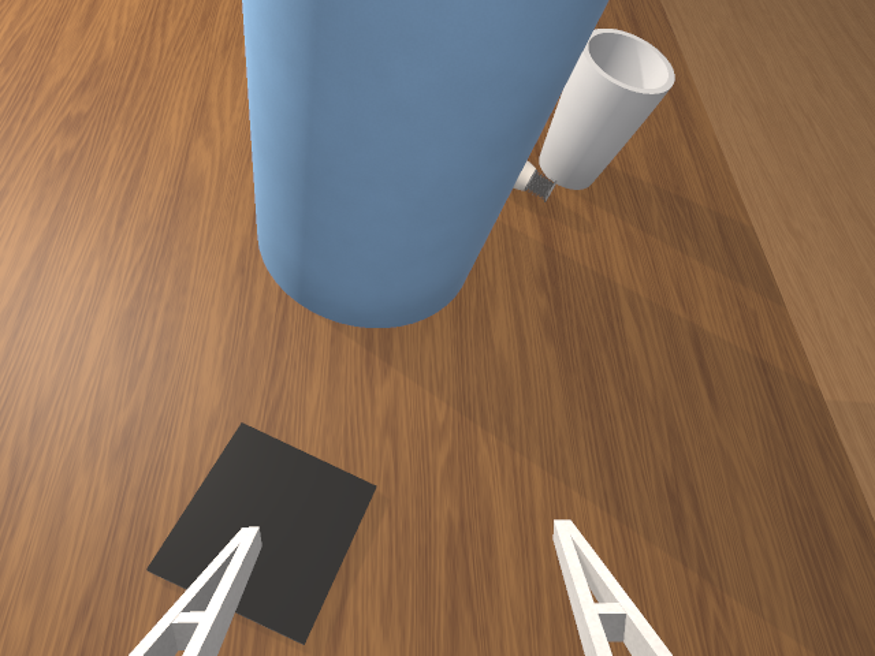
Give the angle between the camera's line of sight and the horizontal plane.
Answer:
56 degrees
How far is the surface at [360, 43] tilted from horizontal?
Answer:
89 degrees
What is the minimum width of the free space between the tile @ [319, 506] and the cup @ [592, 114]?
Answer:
260 mm
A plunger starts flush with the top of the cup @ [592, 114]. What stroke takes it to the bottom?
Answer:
88 mm
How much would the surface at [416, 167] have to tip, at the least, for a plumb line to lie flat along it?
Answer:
1 degree
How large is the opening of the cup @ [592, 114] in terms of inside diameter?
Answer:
54 mm
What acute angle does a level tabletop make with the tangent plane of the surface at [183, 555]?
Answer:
0 degrees
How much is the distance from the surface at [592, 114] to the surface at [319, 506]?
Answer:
284 mm
